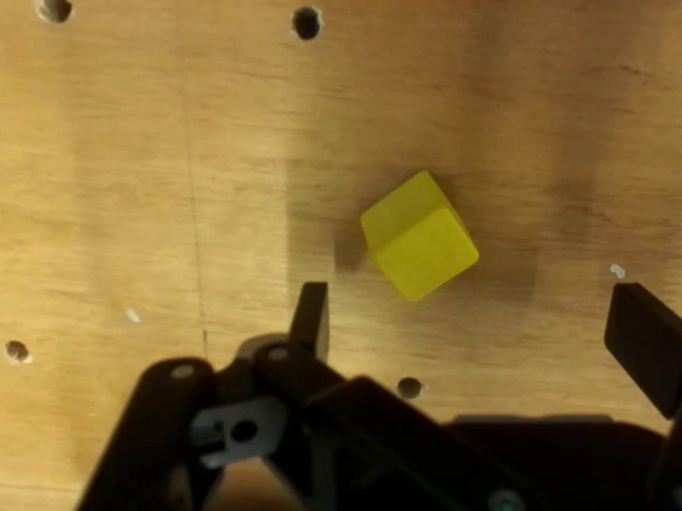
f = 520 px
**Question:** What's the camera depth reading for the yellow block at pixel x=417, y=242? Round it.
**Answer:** 16 centimeters

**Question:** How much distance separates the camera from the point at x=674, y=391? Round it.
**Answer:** 12 centimeters

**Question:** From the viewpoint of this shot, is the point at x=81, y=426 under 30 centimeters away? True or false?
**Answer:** true

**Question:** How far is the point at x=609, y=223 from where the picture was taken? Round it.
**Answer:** 16 centimeters

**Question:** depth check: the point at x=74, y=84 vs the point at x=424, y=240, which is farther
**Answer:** the point at x=74, y=84

